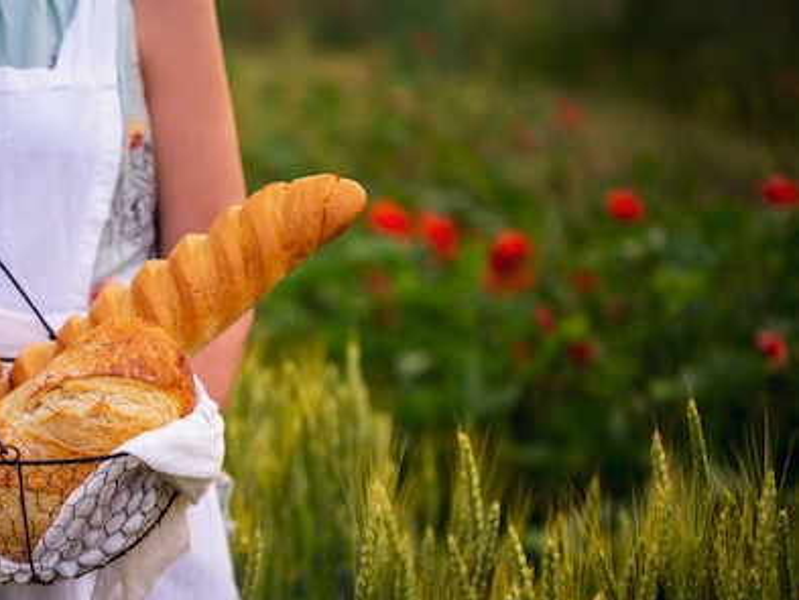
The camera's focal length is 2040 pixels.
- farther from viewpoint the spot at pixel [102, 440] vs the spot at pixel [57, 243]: spot at pixel [57, 243]
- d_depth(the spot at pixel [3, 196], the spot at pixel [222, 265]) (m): 0.25
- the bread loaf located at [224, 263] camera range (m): 1.63
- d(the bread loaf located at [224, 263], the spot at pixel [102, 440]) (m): 0.20
